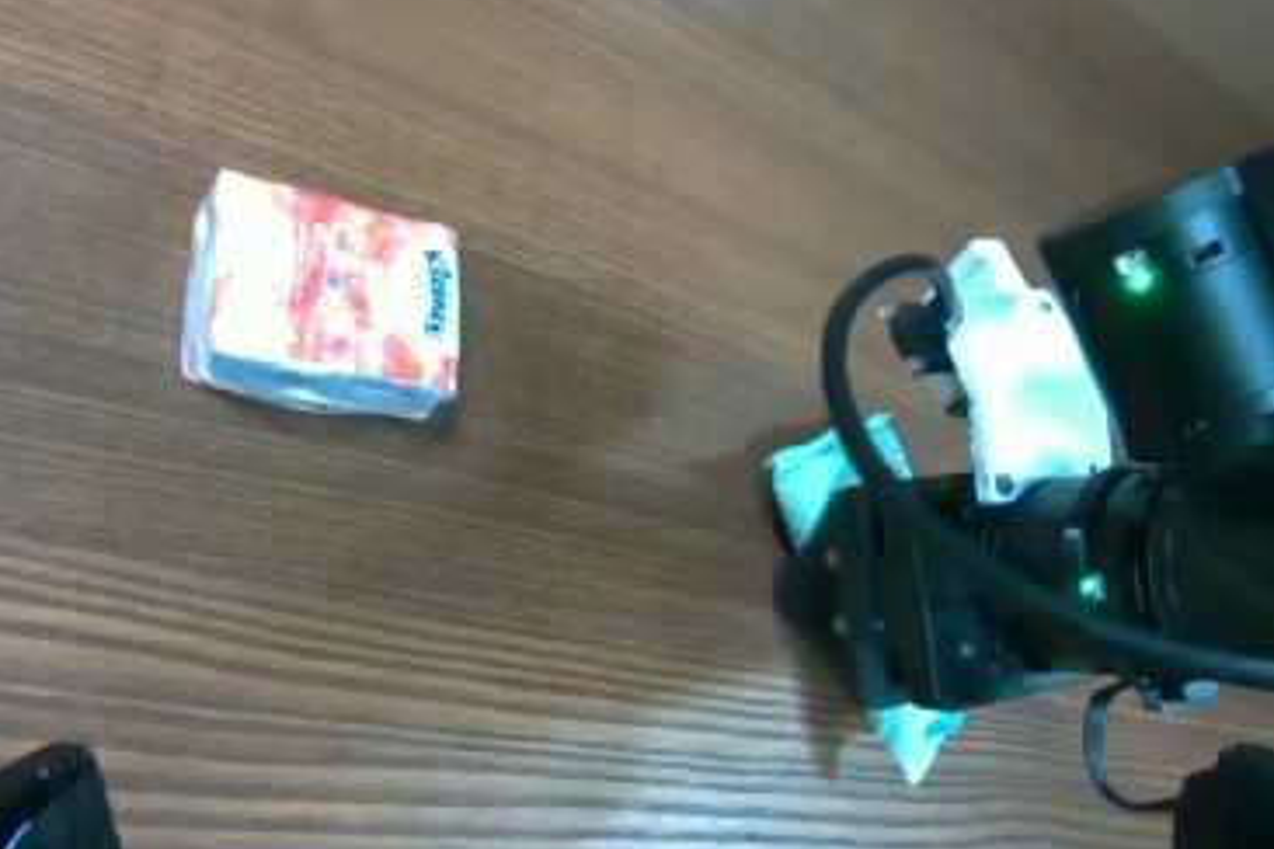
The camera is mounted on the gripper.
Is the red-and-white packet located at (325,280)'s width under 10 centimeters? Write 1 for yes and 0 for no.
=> 1
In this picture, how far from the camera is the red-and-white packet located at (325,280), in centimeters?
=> 30.6 centimeters.
